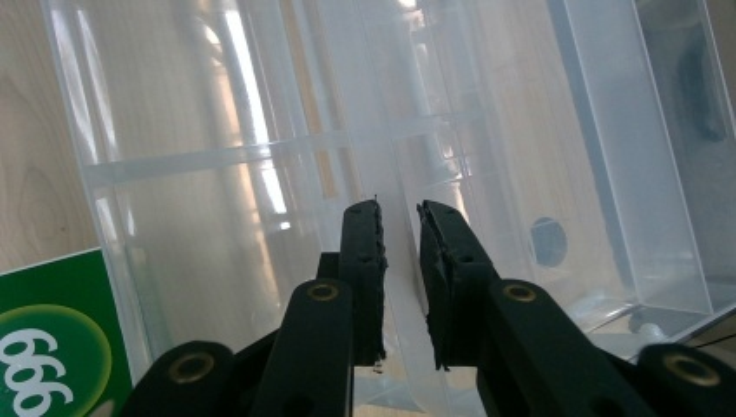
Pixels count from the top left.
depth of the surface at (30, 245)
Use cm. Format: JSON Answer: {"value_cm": 21.5}
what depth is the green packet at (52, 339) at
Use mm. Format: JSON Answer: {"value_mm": 150}
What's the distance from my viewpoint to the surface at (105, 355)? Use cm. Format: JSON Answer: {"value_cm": 15.5}
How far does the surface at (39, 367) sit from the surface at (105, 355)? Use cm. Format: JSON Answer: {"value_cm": 2.1}
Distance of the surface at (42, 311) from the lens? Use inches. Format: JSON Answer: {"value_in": 5.9}
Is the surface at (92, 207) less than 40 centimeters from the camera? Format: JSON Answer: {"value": true}
